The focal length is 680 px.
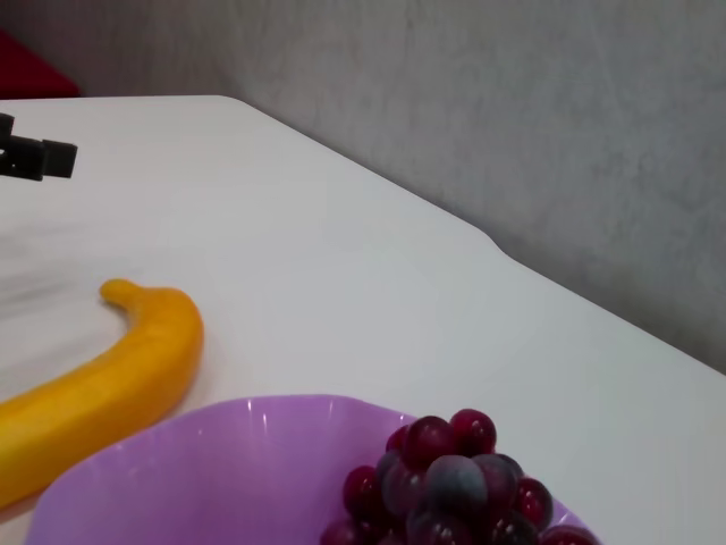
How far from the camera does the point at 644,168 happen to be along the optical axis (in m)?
0.552

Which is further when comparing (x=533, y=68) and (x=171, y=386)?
(x=533, y=68)

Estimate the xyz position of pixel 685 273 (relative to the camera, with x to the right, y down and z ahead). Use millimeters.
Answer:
(251, -1, 551)

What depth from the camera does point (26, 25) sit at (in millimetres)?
1238

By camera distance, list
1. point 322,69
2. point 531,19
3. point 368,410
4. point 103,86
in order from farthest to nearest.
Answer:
point 103,86, point 322,69, point 531,19, point 368,410

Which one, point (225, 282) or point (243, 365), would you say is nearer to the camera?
point (243, 365)

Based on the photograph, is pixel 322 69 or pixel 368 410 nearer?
pixel 368 410

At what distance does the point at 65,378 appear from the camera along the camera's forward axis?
11.80 inches

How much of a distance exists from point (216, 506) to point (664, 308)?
0.426 metres

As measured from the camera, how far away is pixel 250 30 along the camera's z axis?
0.840m

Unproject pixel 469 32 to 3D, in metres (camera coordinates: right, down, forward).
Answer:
(0.090, -0.221, 0.632)

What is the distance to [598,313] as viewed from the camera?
1.841ft

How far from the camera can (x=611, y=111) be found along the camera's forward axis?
1.836 ft

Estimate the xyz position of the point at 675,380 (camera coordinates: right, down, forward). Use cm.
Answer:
(22.1, 7.7, 50.2)

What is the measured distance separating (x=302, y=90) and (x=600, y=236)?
392 mm

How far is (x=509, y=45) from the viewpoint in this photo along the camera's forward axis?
60.7 cm

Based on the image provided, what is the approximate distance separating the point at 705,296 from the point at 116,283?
17.16 inches

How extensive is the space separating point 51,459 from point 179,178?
1.229ft

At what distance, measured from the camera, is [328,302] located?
0.479m

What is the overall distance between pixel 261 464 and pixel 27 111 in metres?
0.528

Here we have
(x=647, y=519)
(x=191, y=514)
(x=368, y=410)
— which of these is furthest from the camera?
(x=647, y=519)

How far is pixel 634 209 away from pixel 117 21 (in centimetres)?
82.5

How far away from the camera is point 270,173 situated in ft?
2.228
